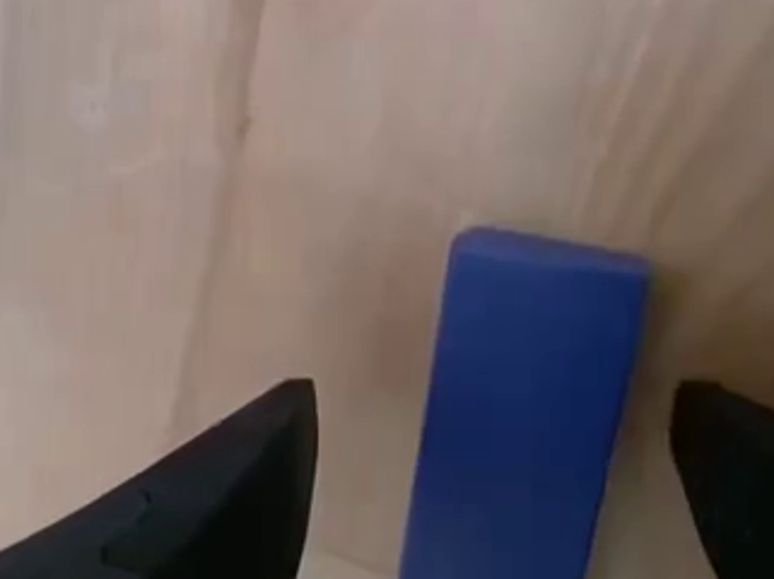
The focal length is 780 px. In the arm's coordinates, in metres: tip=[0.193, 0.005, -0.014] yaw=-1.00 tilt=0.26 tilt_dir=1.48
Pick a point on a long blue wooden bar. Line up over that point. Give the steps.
Long blue wooden bar: at (517, 461)
Going straight down, the gripper lands at: (493, 425)
Offset right in the picture ≈ 0.004 m
Offset up in the picture ≈ 0.000 m
Picture right, in the arm's axes = (cos(yaw), sin(yaw)) = (cos(-1.00), sin(-1.00)) = (0.540, -0.841)
Picture up, in the arm's axes = (-sin(yaw), cos(yaw)) = (0.841, 0.540)
Move = offset right × picture right + offset up × picture up = 0.004 × (0.540, -0.841) + 0.000 × (0.841, 0.540) = (0.002, -0.003) m
Goal = tip + move = (0.193, 0.005) + (0.002, -0.003) = (0.195, 0.002) m
Distance to move = √(0.002² + (-0.003)²) = 0.004 m
Lined up already (within 0.02 m)? 0.004 < 0.02, so yes
